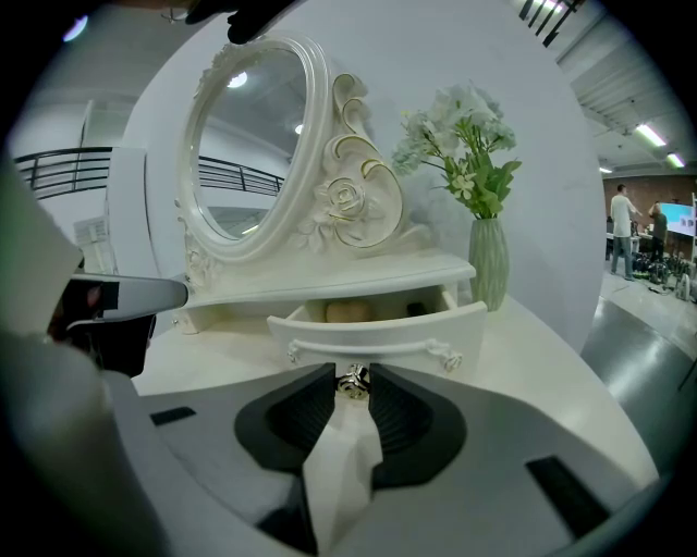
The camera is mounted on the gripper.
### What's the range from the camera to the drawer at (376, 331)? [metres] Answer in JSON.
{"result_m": 0.100}

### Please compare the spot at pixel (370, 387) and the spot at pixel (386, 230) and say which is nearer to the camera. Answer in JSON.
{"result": "spot at pixel (370, 387)"}

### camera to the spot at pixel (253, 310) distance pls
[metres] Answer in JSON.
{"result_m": 0.360}

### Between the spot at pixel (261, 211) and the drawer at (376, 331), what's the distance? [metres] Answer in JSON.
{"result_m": 5.201}

